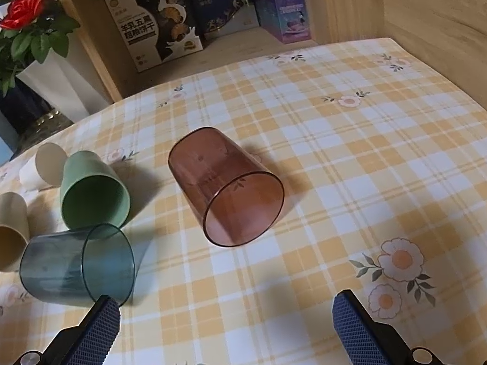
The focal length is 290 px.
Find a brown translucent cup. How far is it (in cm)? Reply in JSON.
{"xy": [250, 188], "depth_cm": 20.7}
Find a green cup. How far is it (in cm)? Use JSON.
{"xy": [92, 195], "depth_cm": 30.4}
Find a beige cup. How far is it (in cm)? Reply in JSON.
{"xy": [4, 237], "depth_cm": 30.3}
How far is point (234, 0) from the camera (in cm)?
58.4
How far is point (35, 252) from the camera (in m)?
0.213
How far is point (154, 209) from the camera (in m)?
0.294
